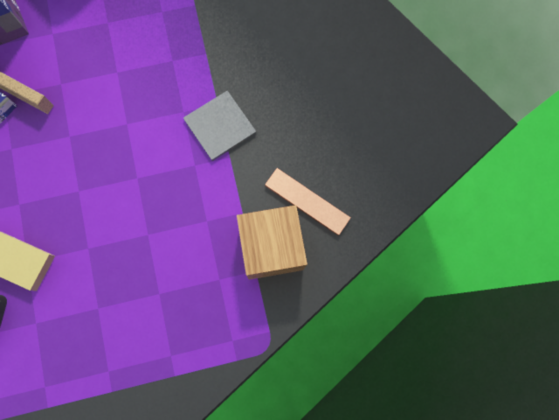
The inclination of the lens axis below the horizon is 78 deg.
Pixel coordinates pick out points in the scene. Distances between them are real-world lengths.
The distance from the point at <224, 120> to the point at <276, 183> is 75mm.
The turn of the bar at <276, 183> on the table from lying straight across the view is 35 deg.
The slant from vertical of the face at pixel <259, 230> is 90 deg.
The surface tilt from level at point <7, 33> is 90 deg.
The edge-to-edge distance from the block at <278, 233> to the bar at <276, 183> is 9mm.
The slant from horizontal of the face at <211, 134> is 0 deg.
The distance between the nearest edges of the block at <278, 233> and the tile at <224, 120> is 64mm.
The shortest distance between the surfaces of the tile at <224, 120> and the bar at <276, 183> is 39mm.
